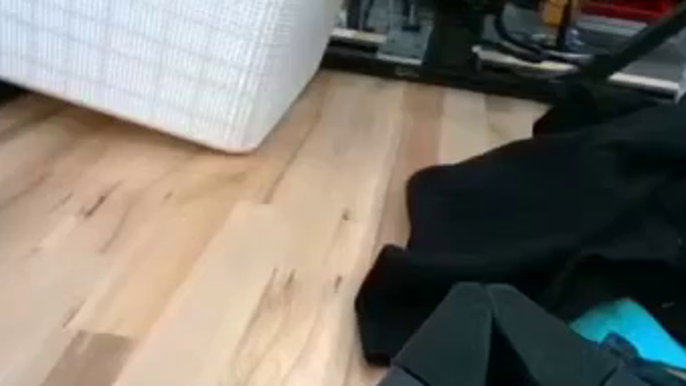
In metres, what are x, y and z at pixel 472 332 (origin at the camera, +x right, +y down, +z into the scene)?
(0.016, 0.018, 0.081)

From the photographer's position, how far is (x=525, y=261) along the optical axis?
356mm

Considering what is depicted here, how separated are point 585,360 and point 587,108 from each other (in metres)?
0.499

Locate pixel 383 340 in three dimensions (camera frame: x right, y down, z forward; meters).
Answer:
(0.020, 0.072, 0.318)

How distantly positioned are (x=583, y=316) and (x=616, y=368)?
0.326 metres

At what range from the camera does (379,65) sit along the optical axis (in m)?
0.688

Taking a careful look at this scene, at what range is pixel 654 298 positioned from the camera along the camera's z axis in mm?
383

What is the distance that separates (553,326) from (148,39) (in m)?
0.446

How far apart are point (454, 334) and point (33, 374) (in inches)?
9.65

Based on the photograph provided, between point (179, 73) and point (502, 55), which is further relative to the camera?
point (502, 55)

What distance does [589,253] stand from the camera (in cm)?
36.6

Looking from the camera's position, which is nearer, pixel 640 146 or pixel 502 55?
pixel 640 146

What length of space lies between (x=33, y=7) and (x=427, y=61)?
38.1 centimetres

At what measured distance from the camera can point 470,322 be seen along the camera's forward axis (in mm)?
85

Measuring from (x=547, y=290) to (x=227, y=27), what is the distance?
0.911ft

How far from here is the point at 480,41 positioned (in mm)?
716

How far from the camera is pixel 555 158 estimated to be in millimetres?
450

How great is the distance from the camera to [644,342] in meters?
0.367

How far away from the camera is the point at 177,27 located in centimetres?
47.1

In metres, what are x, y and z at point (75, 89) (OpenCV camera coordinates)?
(-0.191, -0.074, 0.501)
